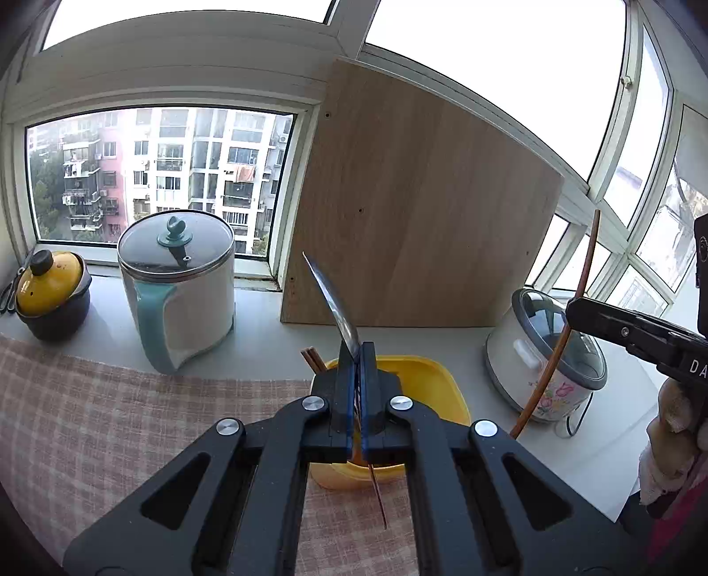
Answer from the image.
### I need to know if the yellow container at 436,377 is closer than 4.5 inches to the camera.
Nope

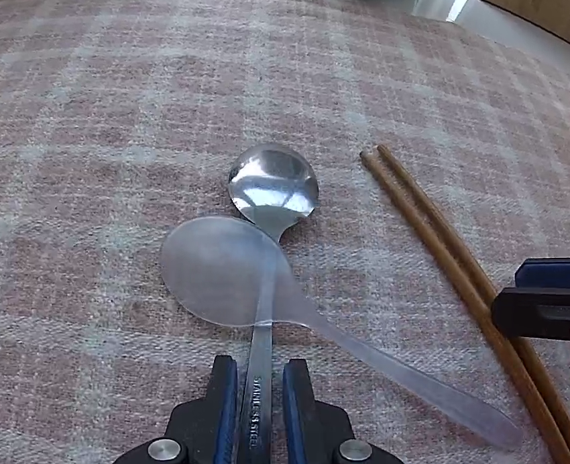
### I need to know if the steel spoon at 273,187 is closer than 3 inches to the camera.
Nope

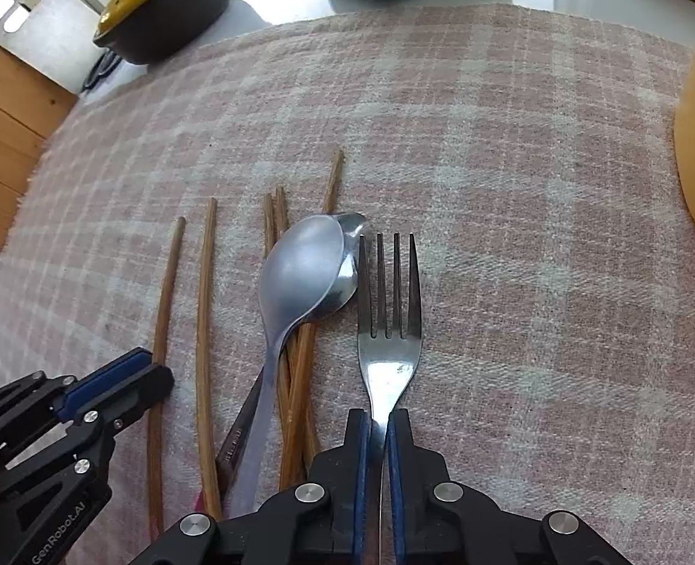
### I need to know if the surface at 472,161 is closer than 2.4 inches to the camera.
Nope

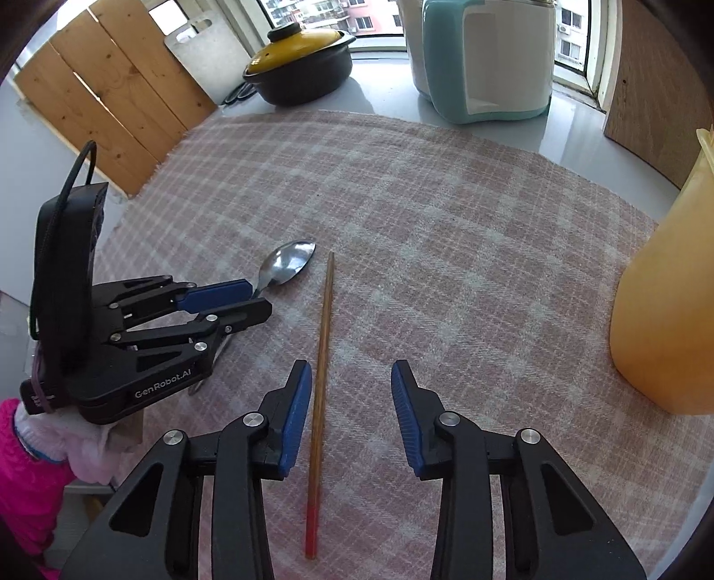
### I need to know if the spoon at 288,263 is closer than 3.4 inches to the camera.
Nope

